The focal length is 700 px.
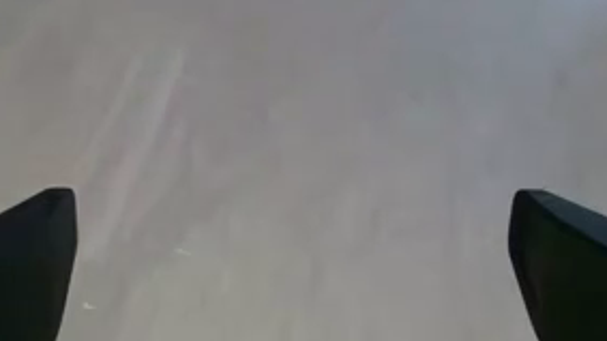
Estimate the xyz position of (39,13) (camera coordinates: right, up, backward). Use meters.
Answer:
(-0.120, 0.071, -0.297)

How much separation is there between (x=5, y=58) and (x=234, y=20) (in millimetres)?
103

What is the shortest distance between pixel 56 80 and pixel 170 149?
0.196ft

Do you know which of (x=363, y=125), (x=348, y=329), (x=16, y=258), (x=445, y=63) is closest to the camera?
(x=16, y=258)

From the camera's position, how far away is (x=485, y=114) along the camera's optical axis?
0.961 feet

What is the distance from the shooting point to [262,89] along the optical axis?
284 millimetres

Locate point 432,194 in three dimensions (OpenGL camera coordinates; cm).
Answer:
(4.4, -0.8, -25.9)

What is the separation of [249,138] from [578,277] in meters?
0.180

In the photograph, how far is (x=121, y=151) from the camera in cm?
25.0

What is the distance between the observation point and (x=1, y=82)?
26.5 cm

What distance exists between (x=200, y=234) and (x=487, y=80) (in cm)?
14.8

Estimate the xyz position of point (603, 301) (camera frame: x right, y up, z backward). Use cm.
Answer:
(3.5, -1.5, -8.9)

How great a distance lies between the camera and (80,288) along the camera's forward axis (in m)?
0.210

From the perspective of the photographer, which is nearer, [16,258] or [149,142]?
[16,258]

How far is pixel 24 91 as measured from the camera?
0.263 metres

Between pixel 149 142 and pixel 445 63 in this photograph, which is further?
pixel 445 63

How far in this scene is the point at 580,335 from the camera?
0.311 feet

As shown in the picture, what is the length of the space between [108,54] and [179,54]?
0.030 meters

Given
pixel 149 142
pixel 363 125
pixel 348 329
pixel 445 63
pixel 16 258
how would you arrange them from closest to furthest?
pixel 16 258
pixel 348 329
pixel 149 142
pixel 363 125
pixel 445 63

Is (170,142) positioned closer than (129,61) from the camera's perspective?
Yes

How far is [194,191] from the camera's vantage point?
0.243 meters

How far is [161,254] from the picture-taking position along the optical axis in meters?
0.223

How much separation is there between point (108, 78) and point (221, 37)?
0.186 ft
